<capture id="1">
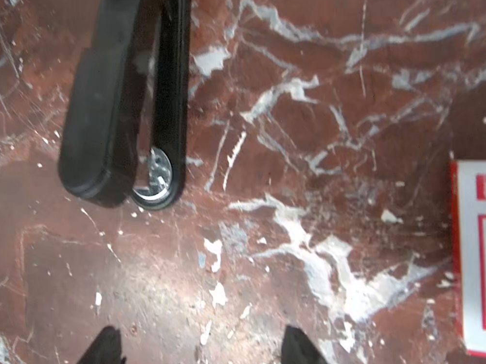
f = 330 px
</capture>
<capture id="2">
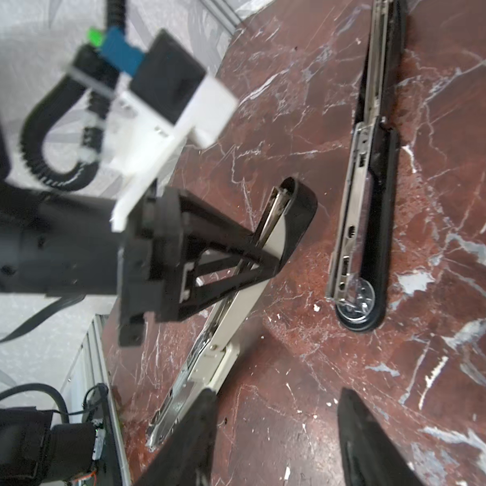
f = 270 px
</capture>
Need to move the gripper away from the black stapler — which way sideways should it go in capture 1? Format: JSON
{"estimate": "right"}
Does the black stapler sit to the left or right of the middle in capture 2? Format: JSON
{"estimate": "right"}
